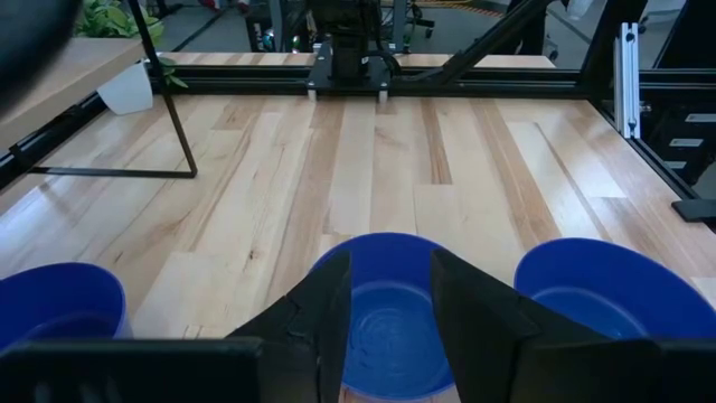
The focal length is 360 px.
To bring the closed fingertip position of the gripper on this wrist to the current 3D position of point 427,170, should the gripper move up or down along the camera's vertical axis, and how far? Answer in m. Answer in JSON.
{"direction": "up", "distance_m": 0.059}

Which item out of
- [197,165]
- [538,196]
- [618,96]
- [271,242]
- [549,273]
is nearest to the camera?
[549,273]

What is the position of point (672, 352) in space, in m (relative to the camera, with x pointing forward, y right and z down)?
(0.035, 0.031, 0.014)

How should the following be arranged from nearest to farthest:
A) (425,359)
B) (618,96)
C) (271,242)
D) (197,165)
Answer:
(425,359) < (271,242) < (197,165) < (618,96)

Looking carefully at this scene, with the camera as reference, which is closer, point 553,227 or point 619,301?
point 619,301

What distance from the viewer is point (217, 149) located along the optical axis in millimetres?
457

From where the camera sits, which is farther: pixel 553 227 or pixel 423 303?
pixel 553 227

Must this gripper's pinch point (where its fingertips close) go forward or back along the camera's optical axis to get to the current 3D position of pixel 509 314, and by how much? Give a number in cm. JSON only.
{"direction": "back", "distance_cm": 4.3}

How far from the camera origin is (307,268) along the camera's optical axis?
1.022 ft

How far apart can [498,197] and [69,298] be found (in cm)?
38.1

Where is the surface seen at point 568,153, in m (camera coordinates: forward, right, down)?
(0.436, 0.252, -0.062)

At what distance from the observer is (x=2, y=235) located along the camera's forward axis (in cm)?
34.6

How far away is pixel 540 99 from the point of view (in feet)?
1.800

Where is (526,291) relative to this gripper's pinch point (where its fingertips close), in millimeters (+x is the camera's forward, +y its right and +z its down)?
(163, 115, 46)

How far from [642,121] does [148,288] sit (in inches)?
27.21

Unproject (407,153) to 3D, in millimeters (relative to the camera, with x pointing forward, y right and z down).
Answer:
(441, 57, -62)

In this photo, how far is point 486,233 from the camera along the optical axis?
0.340 m

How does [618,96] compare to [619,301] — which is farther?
[618,96]

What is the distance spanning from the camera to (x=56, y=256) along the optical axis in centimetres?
32.4

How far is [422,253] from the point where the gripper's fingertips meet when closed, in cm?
16.9

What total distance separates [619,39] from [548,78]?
103 millimetres

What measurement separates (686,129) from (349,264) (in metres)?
0.691

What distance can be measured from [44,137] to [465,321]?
58.1 centimetres

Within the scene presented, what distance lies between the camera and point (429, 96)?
0.558 metres

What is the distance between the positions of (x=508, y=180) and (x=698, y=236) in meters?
0.173

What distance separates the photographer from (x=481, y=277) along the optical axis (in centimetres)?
8.5

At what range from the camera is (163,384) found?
3.6cm
